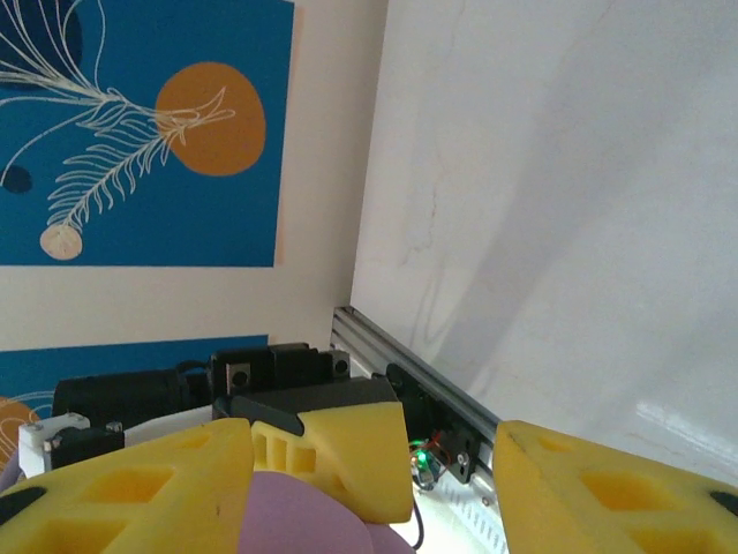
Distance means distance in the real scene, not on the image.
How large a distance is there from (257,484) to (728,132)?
14.22 inches

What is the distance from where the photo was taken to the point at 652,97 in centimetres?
34.5

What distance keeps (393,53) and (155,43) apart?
336 mm

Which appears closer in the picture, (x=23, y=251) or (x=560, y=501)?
(x=560, y=501)

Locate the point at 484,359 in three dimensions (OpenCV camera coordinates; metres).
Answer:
(0.132, 0.092, 0.507)

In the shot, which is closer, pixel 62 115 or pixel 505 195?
pixel 505 195

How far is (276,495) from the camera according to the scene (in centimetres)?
11.3

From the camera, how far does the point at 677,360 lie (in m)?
0.329

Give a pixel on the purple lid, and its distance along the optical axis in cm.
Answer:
[306,519], 10.6 cm

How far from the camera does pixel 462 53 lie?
53.8 centimetres

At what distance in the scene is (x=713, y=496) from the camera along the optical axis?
62mm

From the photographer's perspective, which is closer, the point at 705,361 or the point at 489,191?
the point at 705,361

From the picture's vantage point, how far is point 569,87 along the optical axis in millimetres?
409

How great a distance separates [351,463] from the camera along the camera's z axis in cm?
12.6

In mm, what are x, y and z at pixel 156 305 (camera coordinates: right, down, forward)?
(-328, 44, 703)

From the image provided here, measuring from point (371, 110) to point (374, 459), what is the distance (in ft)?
2.432

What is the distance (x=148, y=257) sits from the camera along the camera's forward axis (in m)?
0.680

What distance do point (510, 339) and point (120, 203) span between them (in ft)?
1.831
